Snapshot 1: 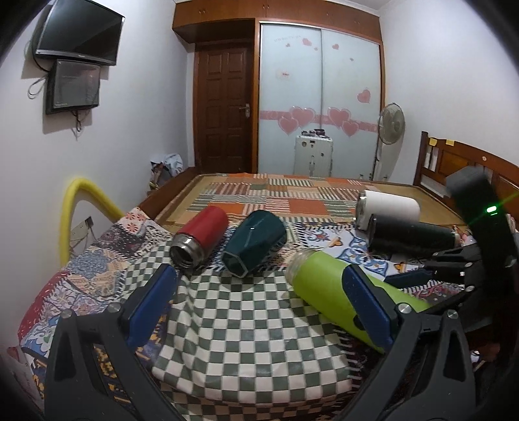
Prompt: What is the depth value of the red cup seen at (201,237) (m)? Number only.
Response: 0.270

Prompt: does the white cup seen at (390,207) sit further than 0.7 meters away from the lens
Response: no

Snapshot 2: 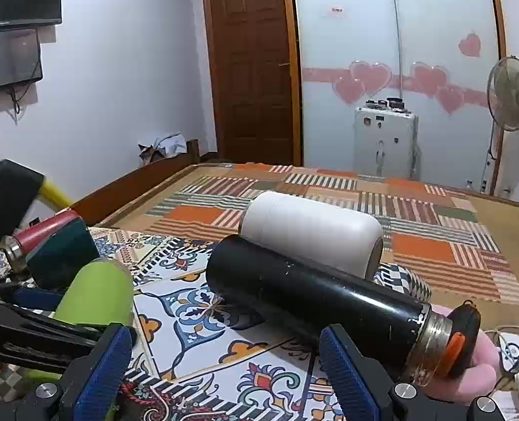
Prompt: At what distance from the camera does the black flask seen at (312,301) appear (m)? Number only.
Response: 0.212

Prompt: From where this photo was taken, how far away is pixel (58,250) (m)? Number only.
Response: 0.290

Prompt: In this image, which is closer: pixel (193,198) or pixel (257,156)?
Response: pixel (193,198)

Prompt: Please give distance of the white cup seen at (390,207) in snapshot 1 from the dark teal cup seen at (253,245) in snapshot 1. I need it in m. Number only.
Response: 0.271

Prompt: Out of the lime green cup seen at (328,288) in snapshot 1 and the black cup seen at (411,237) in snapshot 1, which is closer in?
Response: lime green cup

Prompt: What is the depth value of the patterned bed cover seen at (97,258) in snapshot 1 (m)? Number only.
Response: 0.349

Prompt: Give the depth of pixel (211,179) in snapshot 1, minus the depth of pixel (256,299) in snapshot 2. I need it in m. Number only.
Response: 1.062

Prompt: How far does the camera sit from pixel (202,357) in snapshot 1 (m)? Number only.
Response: 0.145

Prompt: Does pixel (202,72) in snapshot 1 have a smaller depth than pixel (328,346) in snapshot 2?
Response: no

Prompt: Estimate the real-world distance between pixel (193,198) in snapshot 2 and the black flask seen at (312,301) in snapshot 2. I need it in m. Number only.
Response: 0.919

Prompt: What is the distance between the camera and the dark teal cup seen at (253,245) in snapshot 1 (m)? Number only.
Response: 0.248

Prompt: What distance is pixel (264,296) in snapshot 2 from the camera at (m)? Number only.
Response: 0.234

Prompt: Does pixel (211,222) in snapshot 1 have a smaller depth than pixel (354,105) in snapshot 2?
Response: yes

